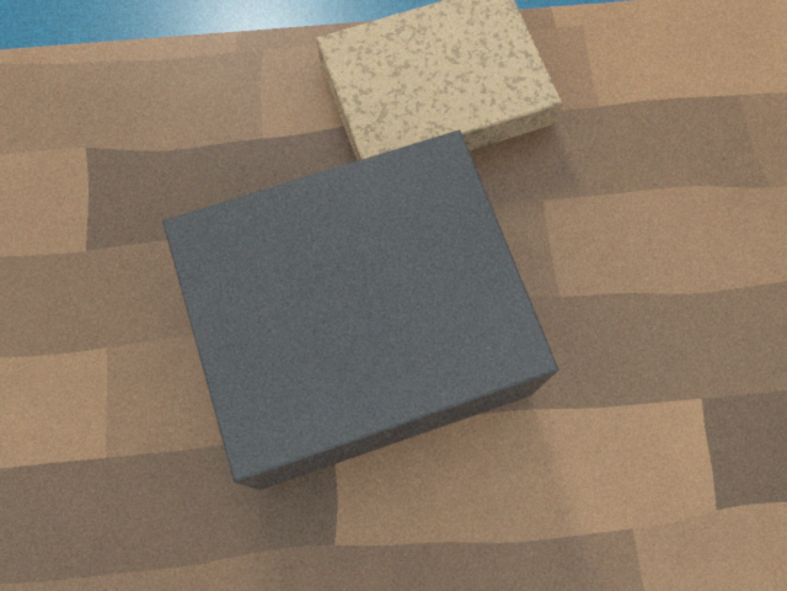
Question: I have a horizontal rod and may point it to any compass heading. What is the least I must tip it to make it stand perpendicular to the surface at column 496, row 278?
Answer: 90°

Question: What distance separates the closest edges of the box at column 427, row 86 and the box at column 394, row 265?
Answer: 15 mm

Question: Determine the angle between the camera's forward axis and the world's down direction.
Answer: 17°

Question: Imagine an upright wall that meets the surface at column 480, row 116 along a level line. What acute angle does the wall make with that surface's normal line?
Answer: 0°

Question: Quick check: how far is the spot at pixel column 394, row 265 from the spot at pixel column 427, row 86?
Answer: 107 mm

